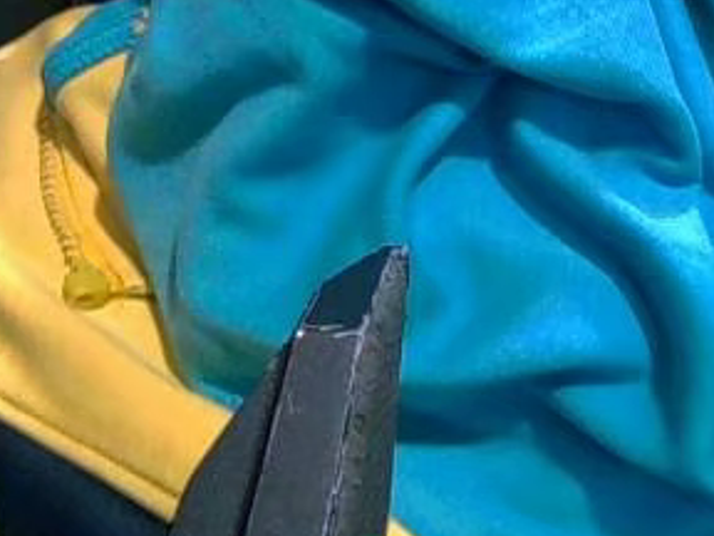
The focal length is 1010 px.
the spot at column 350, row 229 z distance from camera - 17 cm
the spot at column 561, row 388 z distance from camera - 16 cm
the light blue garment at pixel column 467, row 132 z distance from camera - 17 cm
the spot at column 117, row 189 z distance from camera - 19 cm
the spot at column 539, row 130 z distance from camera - 16 cm
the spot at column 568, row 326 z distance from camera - 16 cm
